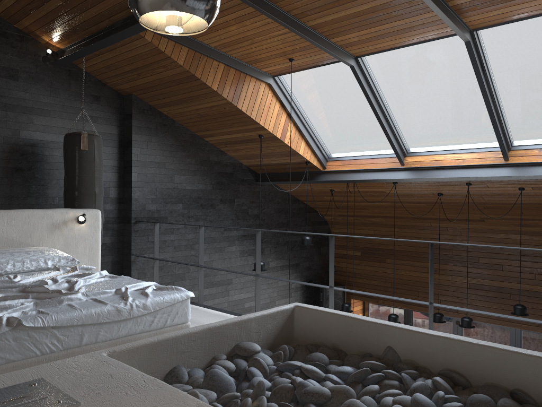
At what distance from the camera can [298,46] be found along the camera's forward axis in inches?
208

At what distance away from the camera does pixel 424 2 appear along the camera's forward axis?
4.14 metres

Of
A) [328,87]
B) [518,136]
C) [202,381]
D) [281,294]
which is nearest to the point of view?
[202,381]

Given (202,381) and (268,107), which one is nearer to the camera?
(202,381)

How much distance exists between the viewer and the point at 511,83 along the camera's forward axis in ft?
16.1

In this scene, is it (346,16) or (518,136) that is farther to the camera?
(518,136)

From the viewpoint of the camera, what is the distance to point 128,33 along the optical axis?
4600 mm

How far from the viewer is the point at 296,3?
4.34m

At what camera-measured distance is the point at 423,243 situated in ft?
27.7

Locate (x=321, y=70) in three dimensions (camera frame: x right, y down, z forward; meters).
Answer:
(0.65, -1.69, 5.98)

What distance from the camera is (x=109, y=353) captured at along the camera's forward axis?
1971mm

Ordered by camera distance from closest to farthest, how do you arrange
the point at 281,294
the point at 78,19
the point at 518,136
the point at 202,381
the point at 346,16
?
the point at 202,381 → the point at 346,16 → the point at 78,19 → the point at 518,136 → the point at 281,294

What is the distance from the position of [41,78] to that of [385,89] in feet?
13.7

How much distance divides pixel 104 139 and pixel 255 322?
452 cm

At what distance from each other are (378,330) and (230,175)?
5.47m

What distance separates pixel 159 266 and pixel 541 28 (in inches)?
211

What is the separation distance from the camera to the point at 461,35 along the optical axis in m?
4.42

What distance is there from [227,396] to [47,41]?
16.9 ft

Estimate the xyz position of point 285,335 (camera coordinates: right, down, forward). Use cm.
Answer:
(9, 78, 279)

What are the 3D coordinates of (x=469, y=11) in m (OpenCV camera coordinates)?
(1.78, -1.72, 4.22)

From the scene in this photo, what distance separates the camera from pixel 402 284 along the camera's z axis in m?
8.70

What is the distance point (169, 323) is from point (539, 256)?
20.9ft
